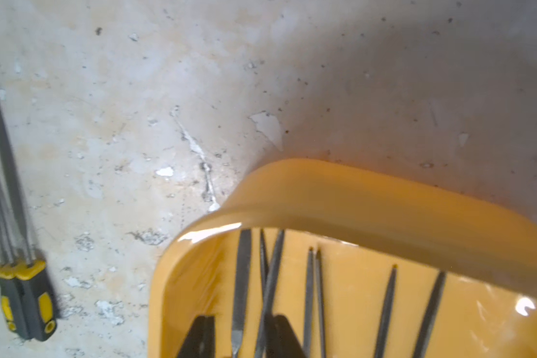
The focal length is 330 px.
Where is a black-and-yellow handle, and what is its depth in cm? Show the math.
Location: (39, 311)
Opposite edges: (30, 265), (46, 340)
Span in pixels = sqrt((46 - 30)^2 + (340 - 265)^2) = 77 px
Real span: about 5.8 cm
Distance = focal length * real span / span in pixels = 330 * 5.8 / 77 = 24.9 cm
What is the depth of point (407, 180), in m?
0.137
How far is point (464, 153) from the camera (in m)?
0.133
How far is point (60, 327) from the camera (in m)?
0.265
